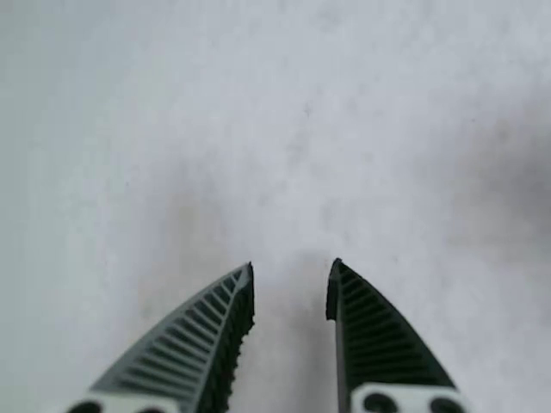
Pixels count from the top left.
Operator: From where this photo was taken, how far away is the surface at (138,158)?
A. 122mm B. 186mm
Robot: B.
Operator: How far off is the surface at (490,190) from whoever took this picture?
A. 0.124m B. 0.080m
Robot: A.
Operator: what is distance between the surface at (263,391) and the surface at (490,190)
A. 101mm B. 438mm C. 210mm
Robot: A.
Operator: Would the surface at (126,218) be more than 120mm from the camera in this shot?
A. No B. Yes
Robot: B.
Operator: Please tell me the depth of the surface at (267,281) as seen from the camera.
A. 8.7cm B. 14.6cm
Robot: B.
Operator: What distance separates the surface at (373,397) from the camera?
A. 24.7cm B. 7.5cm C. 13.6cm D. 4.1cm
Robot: B.
